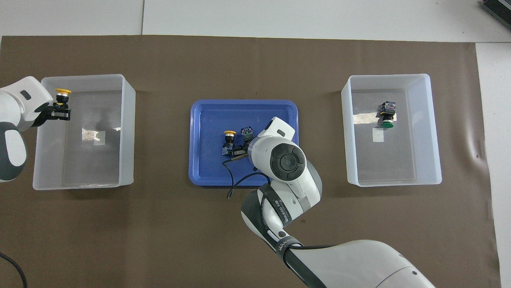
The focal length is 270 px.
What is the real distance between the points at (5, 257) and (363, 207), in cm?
109.2
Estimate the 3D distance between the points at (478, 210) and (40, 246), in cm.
135.1
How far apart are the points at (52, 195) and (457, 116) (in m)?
1.317
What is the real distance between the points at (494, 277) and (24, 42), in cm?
168.5
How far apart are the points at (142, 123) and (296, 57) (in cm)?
55.5
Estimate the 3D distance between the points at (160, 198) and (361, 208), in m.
0.628
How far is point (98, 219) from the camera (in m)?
0.834
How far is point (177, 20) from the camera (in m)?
0.936
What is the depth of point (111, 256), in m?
0.821
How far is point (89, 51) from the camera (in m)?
0.928
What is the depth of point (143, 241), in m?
0.829
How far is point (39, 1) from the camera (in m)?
0.950
